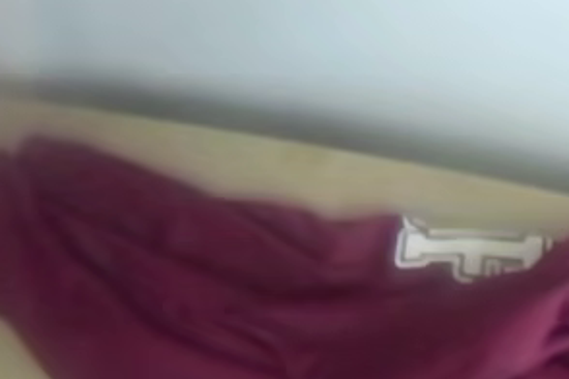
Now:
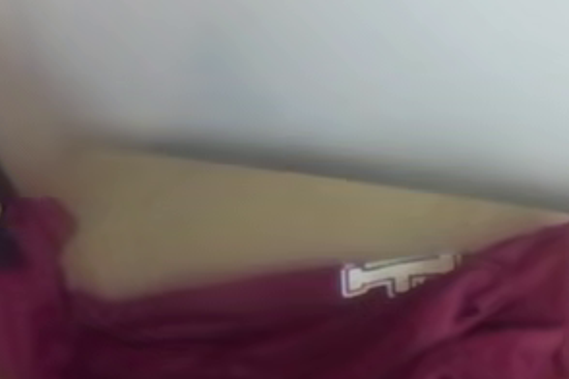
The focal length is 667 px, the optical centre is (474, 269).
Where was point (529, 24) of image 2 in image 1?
out of view
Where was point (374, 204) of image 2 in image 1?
[222, 151]
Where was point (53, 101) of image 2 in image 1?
out of view
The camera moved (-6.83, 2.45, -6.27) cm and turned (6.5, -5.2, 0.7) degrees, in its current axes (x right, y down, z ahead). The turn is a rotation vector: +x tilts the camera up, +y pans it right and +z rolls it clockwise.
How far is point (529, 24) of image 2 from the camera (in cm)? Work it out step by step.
Same point in image 1: out of view, so can't triangulate
Estimated depth ≈ 55.5 cm
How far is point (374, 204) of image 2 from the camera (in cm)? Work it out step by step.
Same point in image 1: (222, 151)
Lens distortion: too large to triangulate
Estimated depth ≈ 59.8 cm
